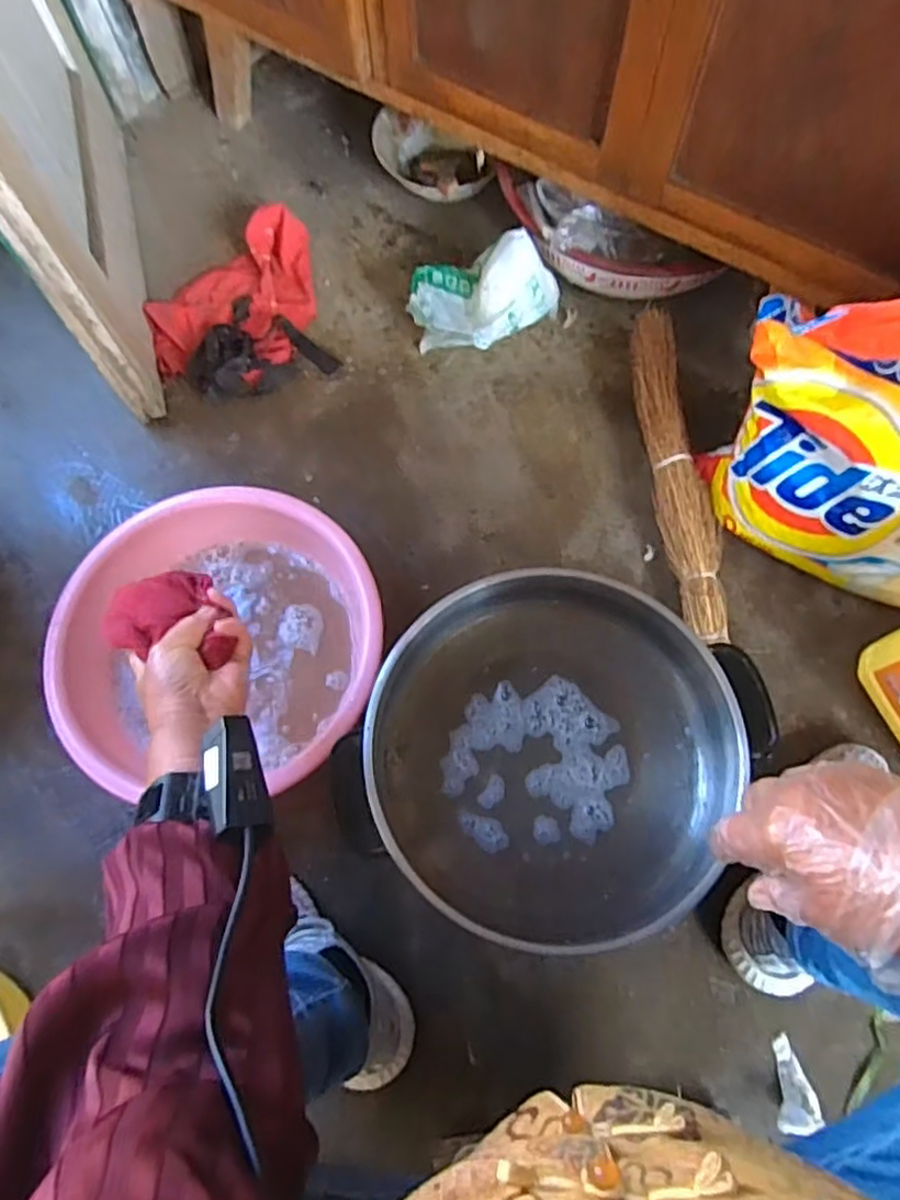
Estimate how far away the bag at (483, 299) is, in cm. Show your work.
Endpoints: (414, 324), (549, 269)
Actual size ≈ 18.5 cm
Apparent size = √((549 − 414)² + (324 − 269)²) = 146 px
Focal length ≈ 700 px
Distance from the camera = focal length × actual size ÷ apparent size = 700 × 18.5 ÷ 146 = 88.7 cm
